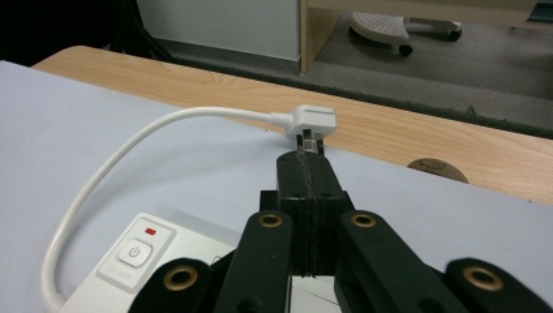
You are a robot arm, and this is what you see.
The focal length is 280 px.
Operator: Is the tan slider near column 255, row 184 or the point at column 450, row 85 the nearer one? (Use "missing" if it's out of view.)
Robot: missing
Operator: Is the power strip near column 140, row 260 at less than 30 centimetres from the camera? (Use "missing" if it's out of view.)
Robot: yes
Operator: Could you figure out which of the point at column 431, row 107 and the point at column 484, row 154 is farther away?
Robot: the point at column 431, row 107
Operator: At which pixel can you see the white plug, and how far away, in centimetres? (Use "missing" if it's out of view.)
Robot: column 312, row 123, 21.7 centimetres
